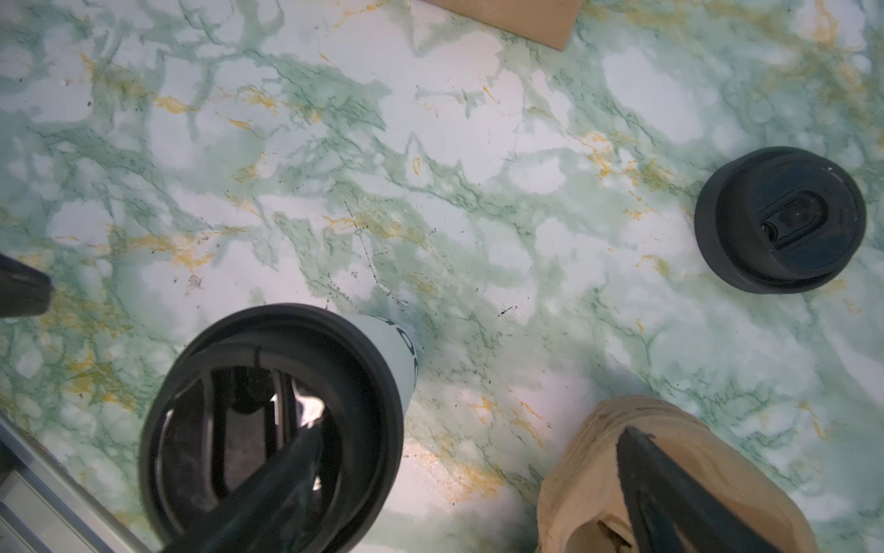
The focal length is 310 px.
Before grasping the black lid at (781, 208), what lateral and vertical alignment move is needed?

It needs 19.9 cm to the right and 3.4 cm up.

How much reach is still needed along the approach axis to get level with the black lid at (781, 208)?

12.7 cm in the pointing direction.

